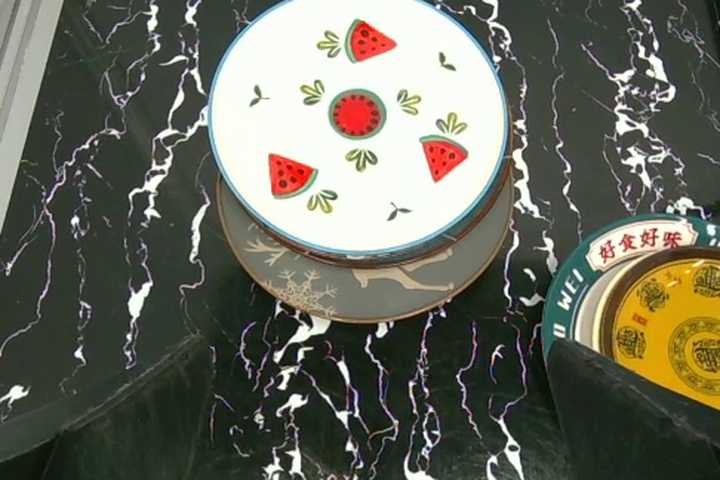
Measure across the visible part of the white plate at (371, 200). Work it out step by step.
Actual size ~ 20.5 cm
Edge pixels: (209, 122), (507, 122)
Size in pixels = 507 - 209 = 298 px
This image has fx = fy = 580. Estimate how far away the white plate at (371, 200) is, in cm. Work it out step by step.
Distance = focal length * actual size / size in pixels = 580 * 20.5 / 298 = 39.9 cm
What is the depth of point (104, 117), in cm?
46.6
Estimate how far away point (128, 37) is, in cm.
49.6
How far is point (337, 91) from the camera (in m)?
0.413
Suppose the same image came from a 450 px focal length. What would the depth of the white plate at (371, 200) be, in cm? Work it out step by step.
Distance = focal length * actual size / size in pixels = 450 * 20.5 / 298 = 31.0 cm
